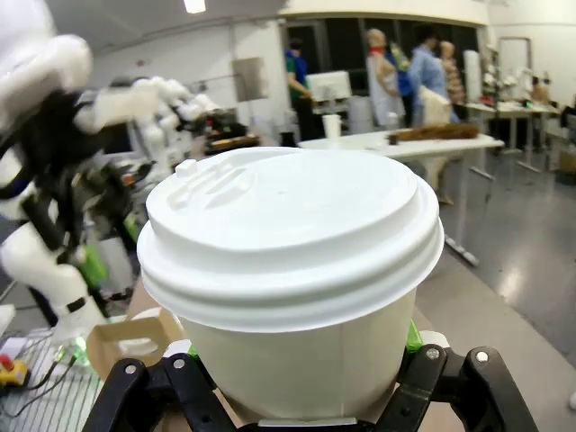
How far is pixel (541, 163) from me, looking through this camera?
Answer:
151.5 inches
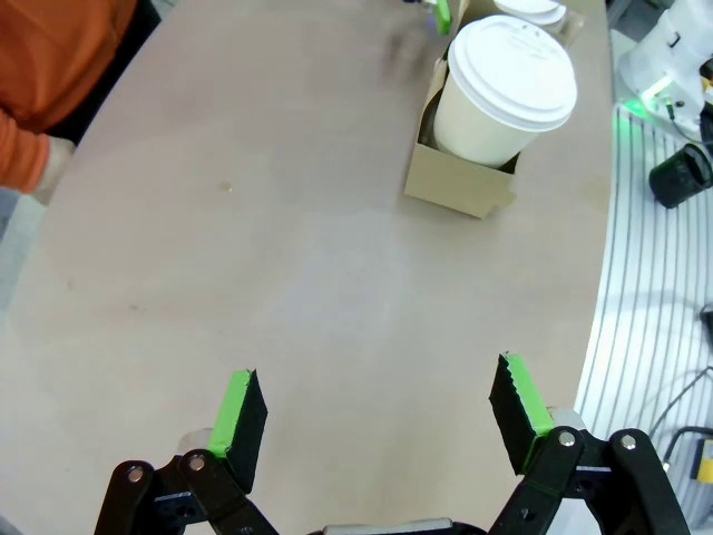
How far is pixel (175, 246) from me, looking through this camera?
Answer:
14.4 inches
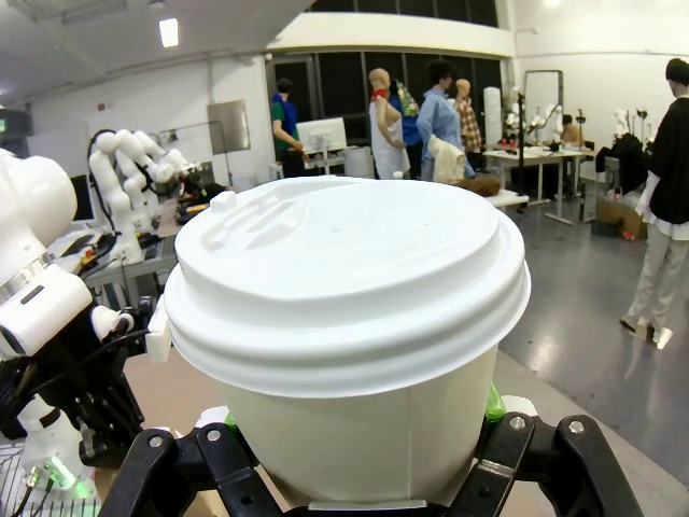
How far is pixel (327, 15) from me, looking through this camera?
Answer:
217.0 inches
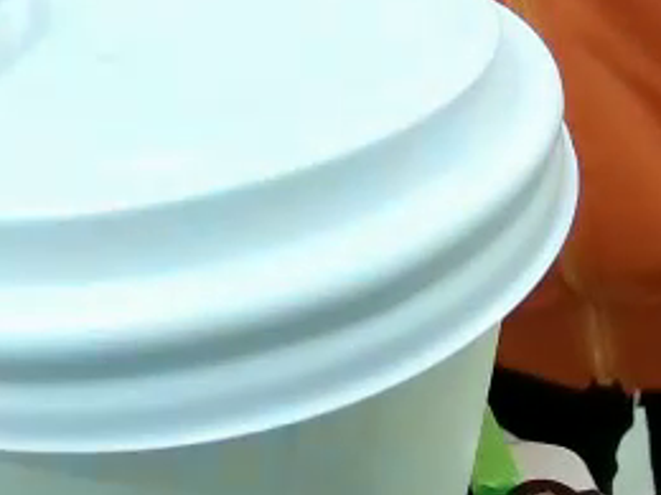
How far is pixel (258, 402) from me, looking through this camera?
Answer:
2.5 inches
